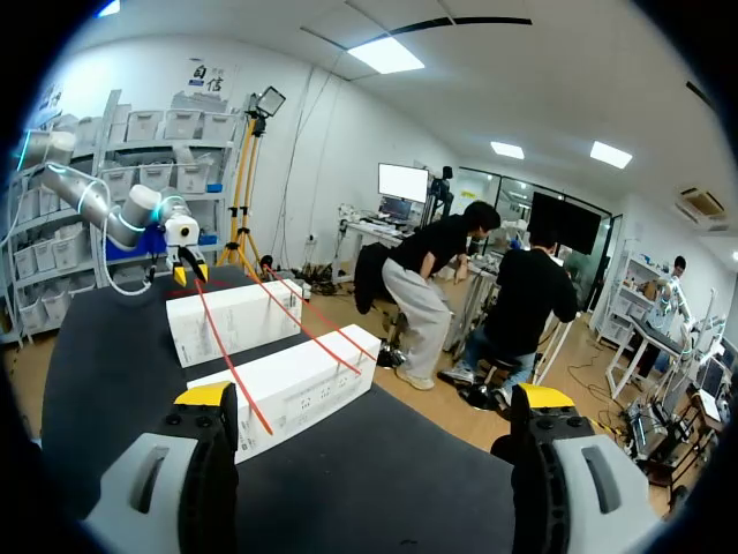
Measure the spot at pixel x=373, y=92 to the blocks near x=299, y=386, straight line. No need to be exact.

Roughly 380 cm

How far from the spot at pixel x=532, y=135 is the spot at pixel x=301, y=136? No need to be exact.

Roughly 321 cm

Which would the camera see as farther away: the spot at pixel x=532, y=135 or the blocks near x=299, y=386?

The spot at pixel x=532, y=135

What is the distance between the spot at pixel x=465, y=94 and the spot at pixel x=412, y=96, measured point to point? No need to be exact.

Roughly 82 cm

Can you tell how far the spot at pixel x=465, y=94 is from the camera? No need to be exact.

Roughly 216 cm

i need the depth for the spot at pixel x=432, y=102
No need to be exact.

Roughly 269 cm

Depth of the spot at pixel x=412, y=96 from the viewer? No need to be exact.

Roughly 265 cm

